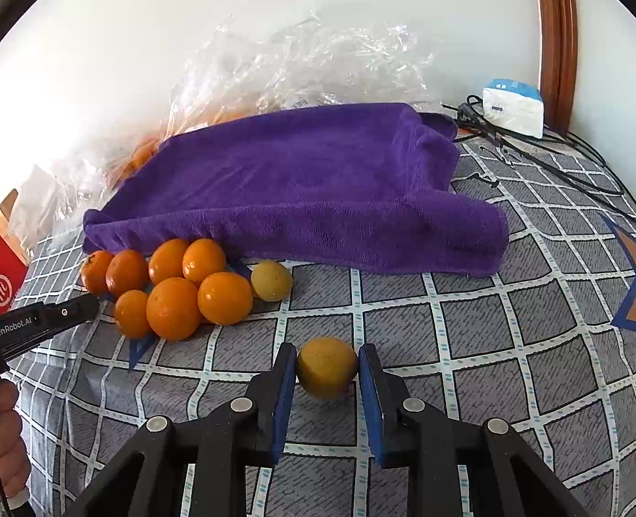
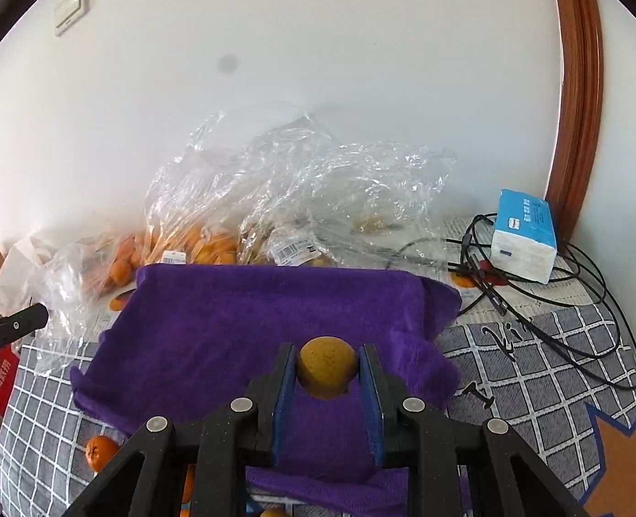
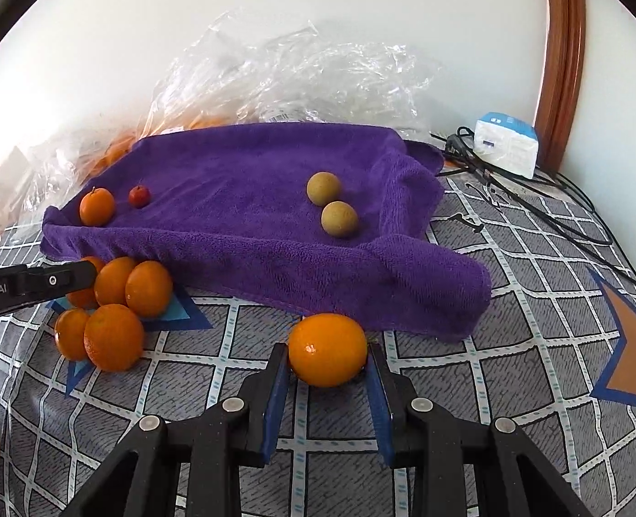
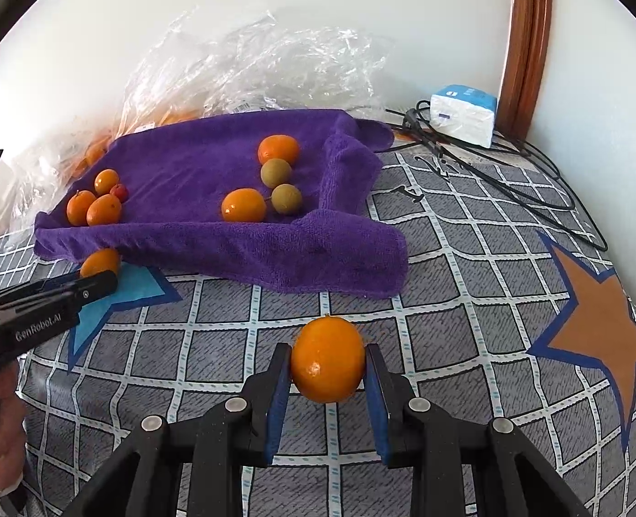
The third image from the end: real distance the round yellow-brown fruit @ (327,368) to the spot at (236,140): 34.6 cm
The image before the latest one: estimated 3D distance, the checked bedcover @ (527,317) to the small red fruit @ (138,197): 33.0 cm
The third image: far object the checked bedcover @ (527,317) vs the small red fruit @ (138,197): the small red fruit
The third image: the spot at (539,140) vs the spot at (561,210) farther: the spot at (539,140)
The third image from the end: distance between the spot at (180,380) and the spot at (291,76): 38.0 cm
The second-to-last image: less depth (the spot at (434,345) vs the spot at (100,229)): the spot at (434,345)
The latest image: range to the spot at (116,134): 36.3 cm
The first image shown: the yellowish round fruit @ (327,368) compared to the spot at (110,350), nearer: the yellowish round fruit @ (327,368)
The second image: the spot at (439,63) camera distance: 28.8 cm
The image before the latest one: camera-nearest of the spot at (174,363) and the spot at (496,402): the spot at (496,402)
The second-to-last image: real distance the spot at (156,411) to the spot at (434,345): 14.7 cm
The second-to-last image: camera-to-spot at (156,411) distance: 10.8 cm
